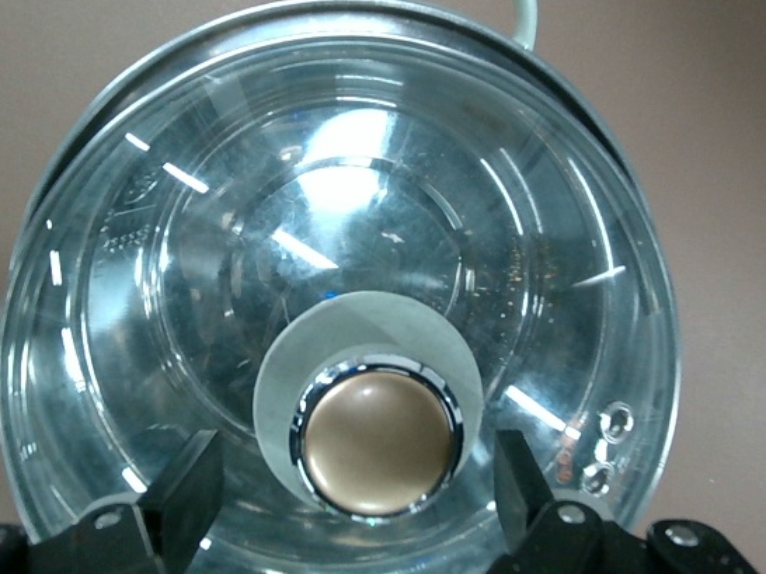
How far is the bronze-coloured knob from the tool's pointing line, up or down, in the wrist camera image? 1.6 cm up
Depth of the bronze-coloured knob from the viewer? 13.4 cm
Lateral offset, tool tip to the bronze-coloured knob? 0.6 cm to the right
